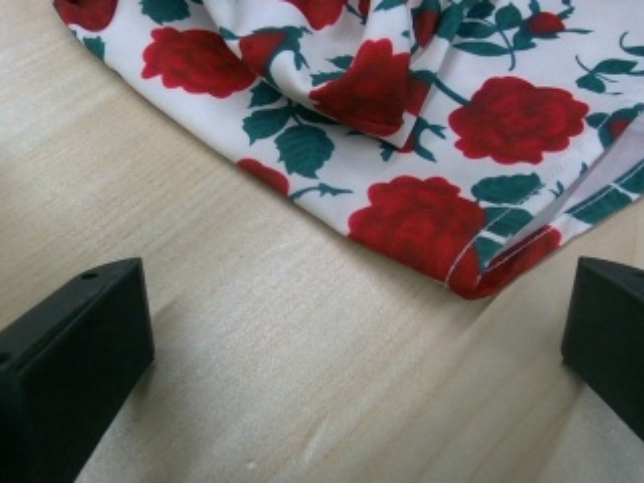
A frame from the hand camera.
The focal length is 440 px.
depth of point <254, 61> 12.0 cm
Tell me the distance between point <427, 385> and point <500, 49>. 11.1 cm
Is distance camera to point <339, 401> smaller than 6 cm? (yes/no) No
